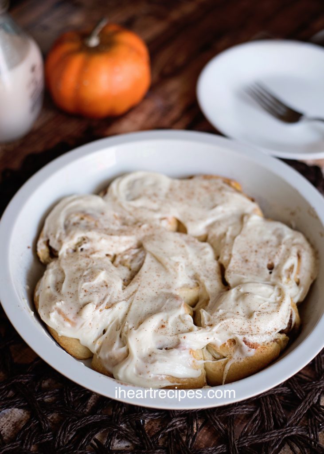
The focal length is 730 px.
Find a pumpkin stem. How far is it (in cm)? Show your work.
Pixel: (95, 33)
Edges: (89, 46), (105, 17)
Size in the image = sqrt((105 - 89)**2 + (46 - 17)**2) = 33 px
Actual size ~ 3.2 cm
Distance from the camera = focal length * actual size / size in the image = 730 * 3.2 / 33 = 70.8 cm
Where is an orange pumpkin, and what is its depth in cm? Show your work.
Pixel: (98, 72)
Edges: (46, 80), (149, 63)
Size in the image = sqrt((149 - 46)**2 + (80 - 63)**2) = 104 px
Actual size ~ 10.1 cm
Distance from the camera = focal length * actual size / size in the image = 730 * 10.1 / 104 = 70.9 cm
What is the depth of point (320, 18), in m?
0.872
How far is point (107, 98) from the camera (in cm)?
71.2
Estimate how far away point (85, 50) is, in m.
0.705
